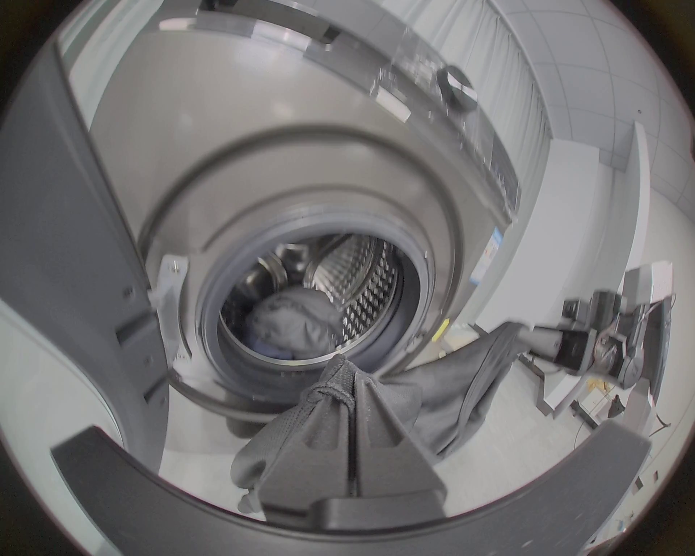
In the real scene, point [439, 147] and point [241, 411] are separated by 449 mm, point to point.
Point [296, 130] appears at a camera distance of 117 mm.
From where the picture was taken, point [241, 411] is about 238 mm away.
The segment joining point [235, 344] and point [271, 386] has a length of 89 mm.
Point [439, 147] is at a depth of 162 mm.
Point [235, 344] is at a depth of 258 mm.
The range from the camera to point [271, 386] is 264 mm.
